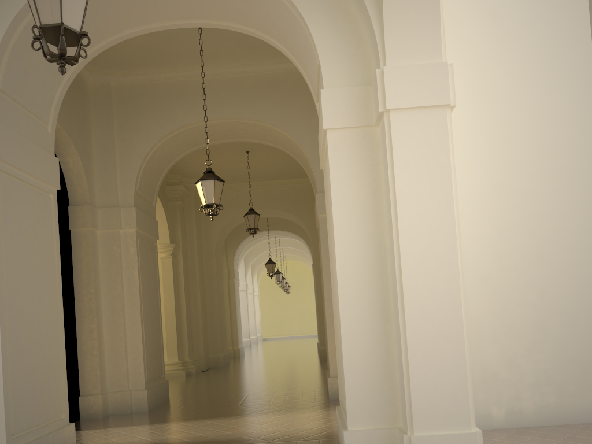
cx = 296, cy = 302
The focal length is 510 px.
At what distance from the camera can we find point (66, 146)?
9.06 metres

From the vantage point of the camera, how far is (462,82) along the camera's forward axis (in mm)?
6717

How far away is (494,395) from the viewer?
260 inches

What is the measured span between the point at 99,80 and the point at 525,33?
25.0ft

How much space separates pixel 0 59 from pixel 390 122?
429 cm

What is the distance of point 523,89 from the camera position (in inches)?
264

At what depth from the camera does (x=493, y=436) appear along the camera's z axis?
20.3ft

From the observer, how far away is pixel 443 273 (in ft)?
16.0

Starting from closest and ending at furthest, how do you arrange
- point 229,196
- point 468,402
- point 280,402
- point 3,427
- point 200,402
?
point 468,402
point 3,427
point 280,402
point 200,402
point 229,196

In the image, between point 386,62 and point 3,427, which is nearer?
point 386,62

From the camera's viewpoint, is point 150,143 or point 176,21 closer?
point 176,21

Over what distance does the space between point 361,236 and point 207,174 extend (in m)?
3.88

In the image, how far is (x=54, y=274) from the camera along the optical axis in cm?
660

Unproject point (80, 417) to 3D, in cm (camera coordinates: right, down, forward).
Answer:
(-401, 213, 940)

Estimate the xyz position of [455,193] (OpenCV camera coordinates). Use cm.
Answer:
(155, -106, 492)

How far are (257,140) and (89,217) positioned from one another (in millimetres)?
3948

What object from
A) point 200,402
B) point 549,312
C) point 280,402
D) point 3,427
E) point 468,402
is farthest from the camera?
point 200,402

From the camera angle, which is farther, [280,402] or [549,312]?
[280,402]

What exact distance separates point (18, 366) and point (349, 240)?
12.9 feet

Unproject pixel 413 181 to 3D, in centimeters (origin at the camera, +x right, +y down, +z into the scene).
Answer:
(113, -118, 490)

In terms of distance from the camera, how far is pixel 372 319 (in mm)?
5269

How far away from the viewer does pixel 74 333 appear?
30.9 ft

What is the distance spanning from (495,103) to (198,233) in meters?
12.6
